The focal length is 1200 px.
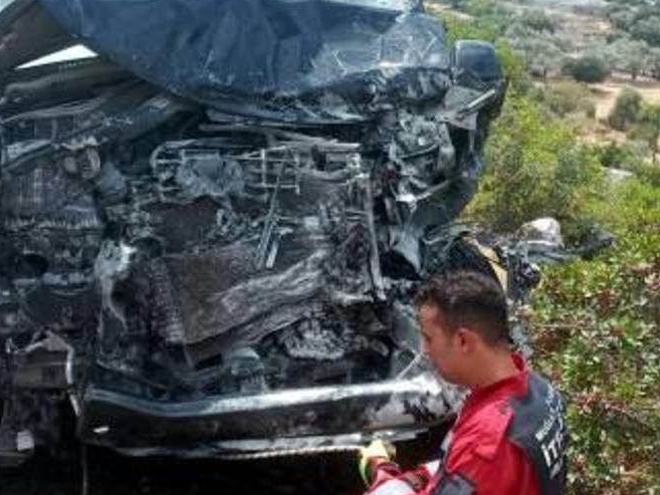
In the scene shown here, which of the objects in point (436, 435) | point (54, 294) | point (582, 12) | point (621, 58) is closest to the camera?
point (54, 294)

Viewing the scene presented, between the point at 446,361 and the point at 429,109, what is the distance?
78.2 inches

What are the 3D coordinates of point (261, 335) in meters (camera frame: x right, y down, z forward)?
(-0.22, 0.29, 3.92)

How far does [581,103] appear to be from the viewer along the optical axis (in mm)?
27169

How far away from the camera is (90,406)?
360 cm

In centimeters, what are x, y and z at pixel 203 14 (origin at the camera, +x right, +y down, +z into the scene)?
(-46, -84, 432)

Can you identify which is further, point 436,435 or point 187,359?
point 436,435

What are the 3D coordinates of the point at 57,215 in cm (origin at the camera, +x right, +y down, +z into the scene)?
(-90, -10, 391)

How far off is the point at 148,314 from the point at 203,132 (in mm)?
713

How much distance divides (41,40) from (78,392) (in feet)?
4.20

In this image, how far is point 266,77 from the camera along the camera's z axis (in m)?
4.25

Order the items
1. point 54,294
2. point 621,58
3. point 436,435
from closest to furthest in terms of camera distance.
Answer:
point 54,294
point 436,435
point 621,58

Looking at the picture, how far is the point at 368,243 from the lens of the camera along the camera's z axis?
4110mm

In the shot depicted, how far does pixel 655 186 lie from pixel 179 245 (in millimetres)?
11081

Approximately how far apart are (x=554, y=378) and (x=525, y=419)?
4.62ft

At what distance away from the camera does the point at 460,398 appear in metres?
3.80

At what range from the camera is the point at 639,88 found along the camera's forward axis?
112 ft

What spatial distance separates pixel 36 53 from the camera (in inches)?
164

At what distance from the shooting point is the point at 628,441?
145 inches

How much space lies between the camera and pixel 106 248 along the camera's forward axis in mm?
3862

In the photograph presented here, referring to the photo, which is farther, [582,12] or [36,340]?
[582,12]

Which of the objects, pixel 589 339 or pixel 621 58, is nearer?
pixel 589 339

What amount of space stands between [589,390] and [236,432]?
109 centimetres
